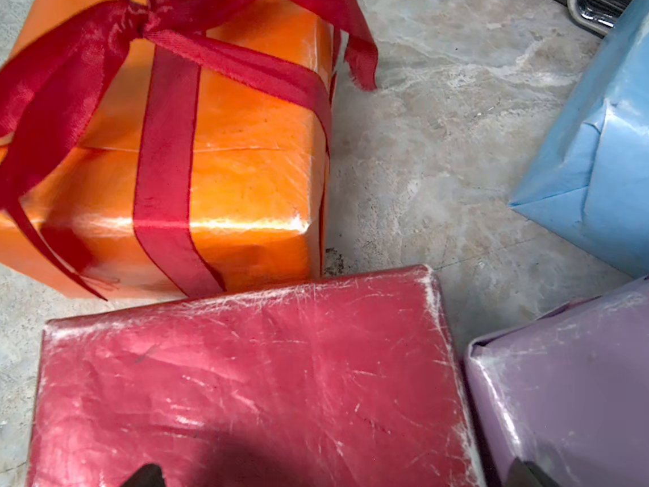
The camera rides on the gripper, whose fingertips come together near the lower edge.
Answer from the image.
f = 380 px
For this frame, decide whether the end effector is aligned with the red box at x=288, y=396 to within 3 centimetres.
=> Yes
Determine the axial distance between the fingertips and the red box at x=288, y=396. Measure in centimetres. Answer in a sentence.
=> The approach depth from the fingertips to the red box at x=288, y=396 is about 2.6 centimetres.
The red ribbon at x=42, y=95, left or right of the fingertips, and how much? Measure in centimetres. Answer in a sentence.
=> The sideways correction needed to align the end effector with the red ribbon at x=42, y=95 is 9.4 centimetres to the left.
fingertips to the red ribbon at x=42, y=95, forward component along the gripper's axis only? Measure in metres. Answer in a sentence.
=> The axial distance from the jaws to the red ribbon at x=42, y=95 is 0.072 metres.
